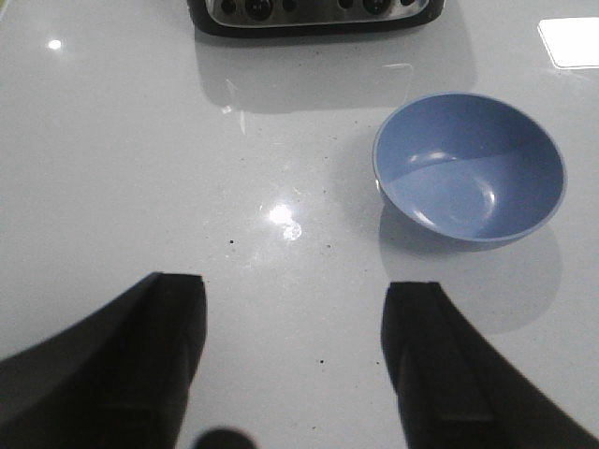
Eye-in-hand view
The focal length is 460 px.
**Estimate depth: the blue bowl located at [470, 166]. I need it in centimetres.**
38.9 centimetres

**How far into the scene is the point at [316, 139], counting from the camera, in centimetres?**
42.1 centimetres

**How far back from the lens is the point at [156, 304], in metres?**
0.100 metres

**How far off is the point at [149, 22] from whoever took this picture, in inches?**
20.5 inches

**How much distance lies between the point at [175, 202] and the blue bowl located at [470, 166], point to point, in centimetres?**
25.1 centimetres

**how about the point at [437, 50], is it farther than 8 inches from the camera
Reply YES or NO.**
YES

